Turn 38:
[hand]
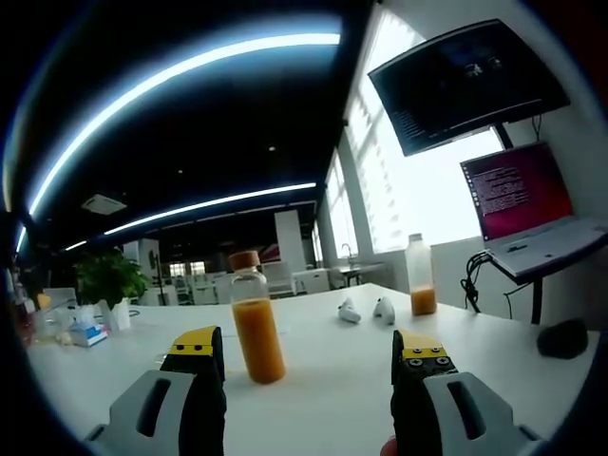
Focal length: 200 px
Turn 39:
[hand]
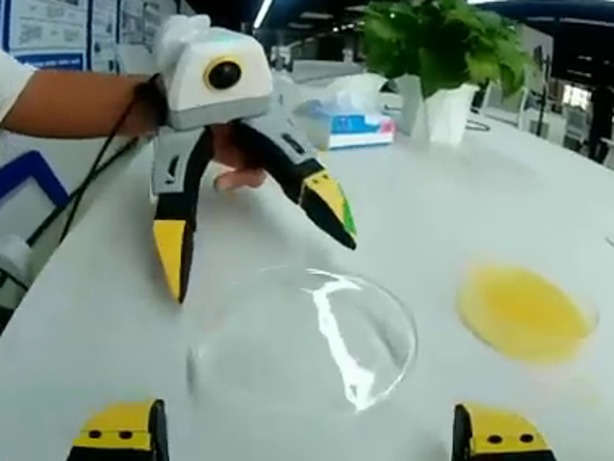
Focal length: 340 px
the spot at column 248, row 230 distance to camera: 0.28 m.
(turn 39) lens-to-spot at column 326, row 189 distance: 0.21 m.
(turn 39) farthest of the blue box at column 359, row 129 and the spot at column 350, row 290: The blue box at column 359, row 129.
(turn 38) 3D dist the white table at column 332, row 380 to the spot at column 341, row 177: 3.30 m.
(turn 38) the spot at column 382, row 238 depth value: 1.98 m.
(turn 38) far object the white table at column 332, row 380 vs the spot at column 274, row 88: The spot at column 274, row 88.
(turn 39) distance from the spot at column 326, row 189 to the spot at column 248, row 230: 0.09 m.
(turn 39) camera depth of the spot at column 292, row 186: 0.23 m.
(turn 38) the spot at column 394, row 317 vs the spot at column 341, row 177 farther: The spot at column 341, row 177.
